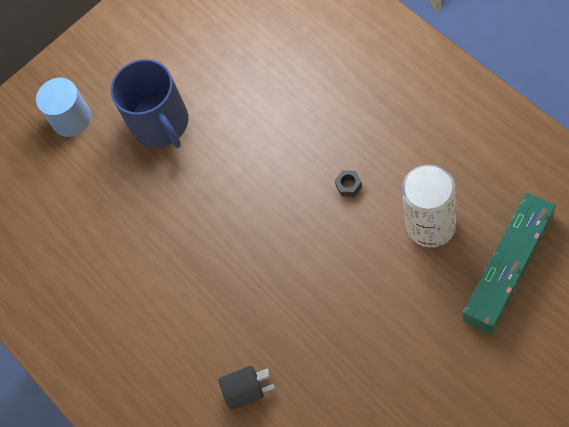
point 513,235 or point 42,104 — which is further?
point 42,104

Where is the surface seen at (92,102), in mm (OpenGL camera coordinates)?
(-285, 164, -1641)

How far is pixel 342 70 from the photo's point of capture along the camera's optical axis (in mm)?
1599

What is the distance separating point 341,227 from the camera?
1.50m

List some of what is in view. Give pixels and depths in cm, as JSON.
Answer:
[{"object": "nut", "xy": [345, 177], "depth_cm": 151.9}, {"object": "mug", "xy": [146, 93], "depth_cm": 161.3}]

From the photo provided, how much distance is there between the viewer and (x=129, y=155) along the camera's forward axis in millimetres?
1595

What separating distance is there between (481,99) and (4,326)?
2.397 feet

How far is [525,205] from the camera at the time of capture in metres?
1.43

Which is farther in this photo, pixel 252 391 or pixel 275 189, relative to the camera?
pixel 275 189

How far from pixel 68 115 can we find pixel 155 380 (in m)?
0.40

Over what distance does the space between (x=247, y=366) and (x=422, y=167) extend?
1.099 ft

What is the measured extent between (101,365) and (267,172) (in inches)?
13.71

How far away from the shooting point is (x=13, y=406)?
233.5cm

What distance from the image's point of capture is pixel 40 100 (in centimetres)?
157.6

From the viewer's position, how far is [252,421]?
1.41 m

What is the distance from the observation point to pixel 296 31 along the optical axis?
5.374 feet

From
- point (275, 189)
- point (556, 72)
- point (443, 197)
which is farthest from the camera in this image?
point (556, 72)

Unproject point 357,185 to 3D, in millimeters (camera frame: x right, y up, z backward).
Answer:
(100, 38, -1502)
